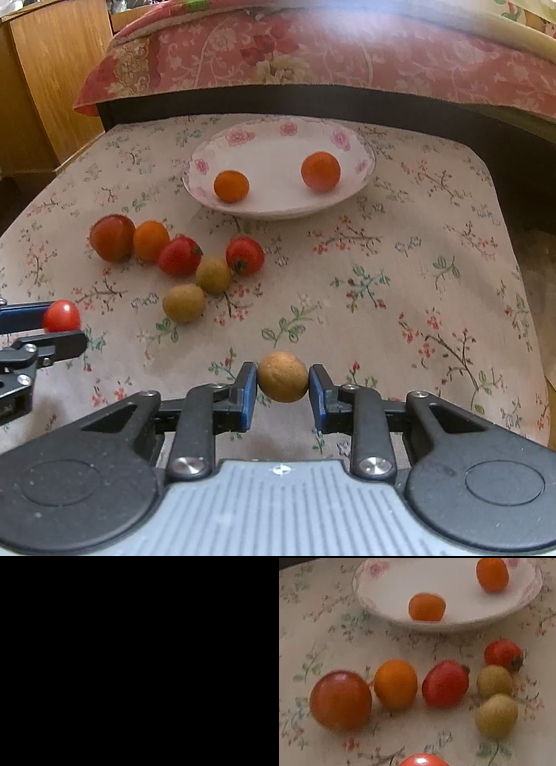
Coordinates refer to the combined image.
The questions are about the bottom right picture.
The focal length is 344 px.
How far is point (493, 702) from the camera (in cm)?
21.8
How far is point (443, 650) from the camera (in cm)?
28.8
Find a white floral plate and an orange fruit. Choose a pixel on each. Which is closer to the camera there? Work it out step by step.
White floral plate: at (382, 576), depth ≈ 34.5 cm
Orange fruit: at (395, 684), depth ≈ 23.4 cm
Comparison: 23.4 < 34.5
Closer: orange fruit
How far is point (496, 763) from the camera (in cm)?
21.4
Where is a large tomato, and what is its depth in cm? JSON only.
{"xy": [341, 699], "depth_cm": 21.6}
